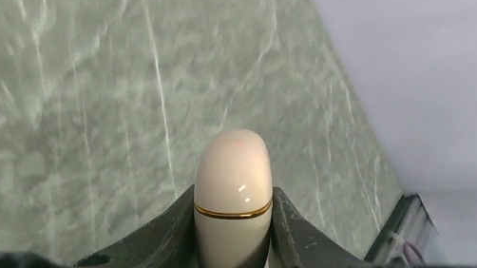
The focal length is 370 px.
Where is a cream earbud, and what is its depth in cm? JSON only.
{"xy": [232, 193], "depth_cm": 10.1}
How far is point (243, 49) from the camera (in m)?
0.47
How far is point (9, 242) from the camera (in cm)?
22.8
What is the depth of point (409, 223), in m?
0.66
